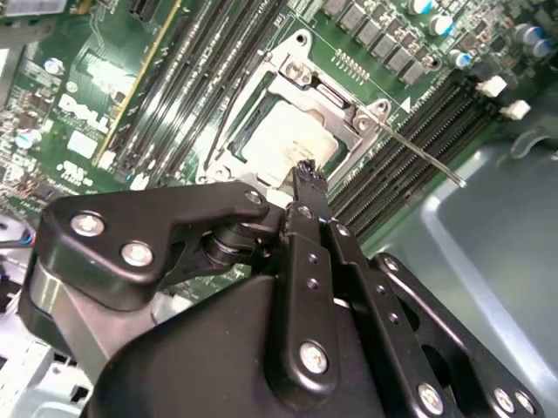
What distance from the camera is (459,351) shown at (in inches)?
3.69

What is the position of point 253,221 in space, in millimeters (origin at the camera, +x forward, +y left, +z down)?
(112, 8, 5)

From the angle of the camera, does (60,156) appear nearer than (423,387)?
No

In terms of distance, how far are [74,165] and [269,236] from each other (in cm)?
14.8

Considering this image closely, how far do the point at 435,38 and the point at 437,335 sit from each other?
0.466 ft

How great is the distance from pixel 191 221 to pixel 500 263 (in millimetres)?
146

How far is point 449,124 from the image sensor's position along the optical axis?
0.618 feet

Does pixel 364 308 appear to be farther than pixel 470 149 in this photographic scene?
No

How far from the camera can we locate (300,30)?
163mm

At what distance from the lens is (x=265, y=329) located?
0.239 feet

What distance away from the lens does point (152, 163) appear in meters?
0.194

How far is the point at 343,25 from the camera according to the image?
16.0cm

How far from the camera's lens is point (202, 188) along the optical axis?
10.4 centimetres

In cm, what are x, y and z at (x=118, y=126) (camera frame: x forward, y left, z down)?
(15.8, 7.4, -3.7)

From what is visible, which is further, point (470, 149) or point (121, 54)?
point (470, 149)

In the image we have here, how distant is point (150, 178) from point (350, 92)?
4.66 inches

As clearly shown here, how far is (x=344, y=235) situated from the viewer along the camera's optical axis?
0.124 m

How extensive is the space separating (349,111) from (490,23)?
7.7 cm

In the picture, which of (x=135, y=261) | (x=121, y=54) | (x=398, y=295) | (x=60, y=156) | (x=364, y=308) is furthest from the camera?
(x=60, y=156)

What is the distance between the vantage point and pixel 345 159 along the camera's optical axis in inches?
7.77

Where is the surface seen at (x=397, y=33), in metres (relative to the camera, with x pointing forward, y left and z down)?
(0.166, -0.058, -0.085)

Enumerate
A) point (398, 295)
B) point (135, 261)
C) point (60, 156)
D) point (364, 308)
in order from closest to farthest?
1. point (135, 261)
2. point (364, 308)
3. point (398, 295)
4. point (60, 156)

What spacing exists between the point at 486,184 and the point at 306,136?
104 mm
